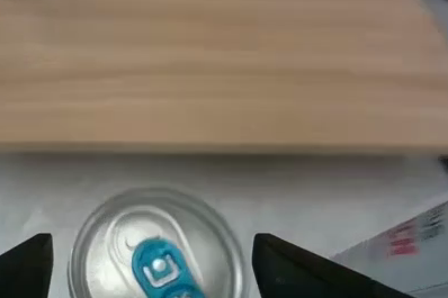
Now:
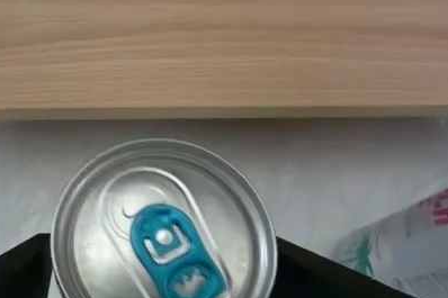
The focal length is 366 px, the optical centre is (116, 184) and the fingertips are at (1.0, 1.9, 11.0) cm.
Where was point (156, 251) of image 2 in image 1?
[153, 277]
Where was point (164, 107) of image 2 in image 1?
[161, 142]
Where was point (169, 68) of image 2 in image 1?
[166, 106]
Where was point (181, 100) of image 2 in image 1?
[177, 137]
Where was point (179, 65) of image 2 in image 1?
[175, 105]
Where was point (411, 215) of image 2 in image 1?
[374, 244]
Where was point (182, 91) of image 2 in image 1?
[178, 128]
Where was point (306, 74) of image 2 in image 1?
[292, 115]
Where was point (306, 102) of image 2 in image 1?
[290, 140]
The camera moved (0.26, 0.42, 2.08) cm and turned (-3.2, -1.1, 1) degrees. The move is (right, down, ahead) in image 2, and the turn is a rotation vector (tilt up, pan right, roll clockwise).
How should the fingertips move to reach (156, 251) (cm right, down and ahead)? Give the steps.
Match in image 1: (153, 277)
Lens distortion: small
Without the rotation = (153, 277) rotated by (3.2, 1.1, -1) degrees = (161, 255)
Parallax in x = 161 - 156 = 5 px, too small to triangulate
Depth ~ 8.1 cm
Right of the camera = (x - centre x) * depth / focal length = (156 - 116) * 8.1 / 366 = 0.9 cm
Down from the camera = (y - centre y) * depth / focal length = (251 - 184) * 8.1 / 366 = 1.5 cm
From the fingertips = (right, down, depth) - fingertips = (0.9, 1.5, 8.1) - (1.0, 1.9, 11.0) = (-0.1, -0.4, -2.9) cm
Is that point where the fingertips would close? maybe
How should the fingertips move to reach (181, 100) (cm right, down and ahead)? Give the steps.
Match in image 1: (177, 137)
Lens distortion: small
Without the rotation = (177, 137) rotated by (3.2, 1.1, -1) degrees = (184, 115)
Parallax in y = 115 - 100 = 15 px
Pixels from centre = 115 - 184 = -69 px
Depth = (focal length * move down - pixels from centre * move ahead) / parallax = (366 * 0.42 - (-69) * 2.08) / 15 = (153.72 - (-143.52)) / 15 = 297.24 / 15 = 19.8 cm
Right of the camera = (x - centre x) * depth / focal length = (181 - 116) * 19.8 / 366 = 3.5 cm
Down from the camera = (y - centre y) * depth / focal length = (100 - 184) * 19.8 / 366 = -4.5 cm
From the fingertips = (right, down, depth) - fingertips = (3.5, -4.5, 19.8) - (1.0, 1.9, 11.0) = (2.5, -6.4, 8.8) cm
Is that point where the fingertips would close? no
